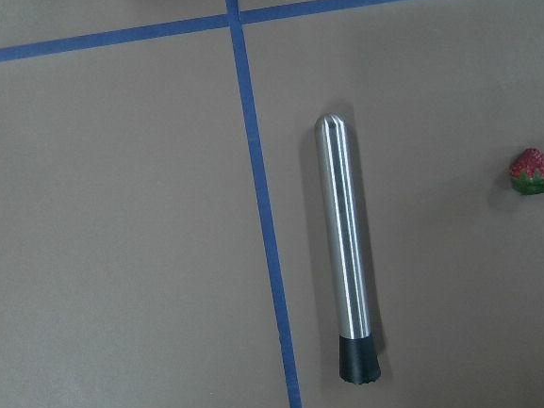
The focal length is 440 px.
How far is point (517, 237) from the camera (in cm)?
35.9
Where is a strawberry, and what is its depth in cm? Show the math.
Location: (529, 171)
Endpoints: (529, 148), (529, 194)
Span in pixels = 194 − 148 = 46 px
Real span ≈ 3.7 cm
Distance = focal length × real span / span in pixels = 440 × 3.7 / 46 = 35.4 cm
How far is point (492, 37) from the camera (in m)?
0.34
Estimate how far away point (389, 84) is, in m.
0.34
